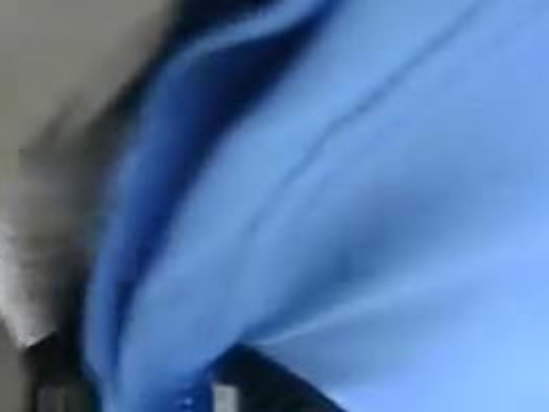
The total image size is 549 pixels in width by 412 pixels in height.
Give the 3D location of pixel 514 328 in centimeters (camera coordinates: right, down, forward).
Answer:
(3.1, 1.6, 13.0)

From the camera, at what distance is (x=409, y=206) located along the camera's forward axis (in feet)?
0.392

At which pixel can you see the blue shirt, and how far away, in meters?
(525,133), 0.115 meters

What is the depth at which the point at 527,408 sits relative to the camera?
136 mm

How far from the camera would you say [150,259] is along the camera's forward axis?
0.114 m

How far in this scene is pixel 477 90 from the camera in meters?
0.112

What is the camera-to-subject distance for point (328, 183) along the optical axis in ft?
0.375

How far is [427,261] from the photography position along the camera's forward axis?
0.124 m

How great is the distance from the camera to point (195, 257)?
0.114 m

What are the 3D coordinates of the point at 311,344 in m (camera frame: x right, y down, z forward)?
(0.005, 0.019, 0.128)

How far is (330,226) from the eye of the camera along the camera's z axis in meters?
0.119
